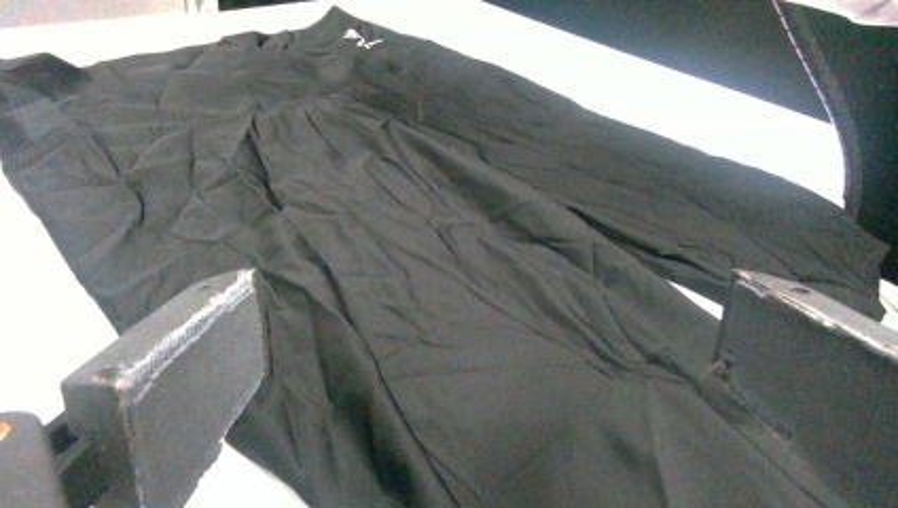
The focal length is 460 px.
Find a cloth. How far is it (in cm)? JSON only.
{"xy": [445, 318], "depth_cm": 19.1}
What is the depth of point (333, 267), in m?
0.20
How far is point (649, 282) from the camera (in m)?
0.22
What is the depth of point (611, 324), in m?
0.20
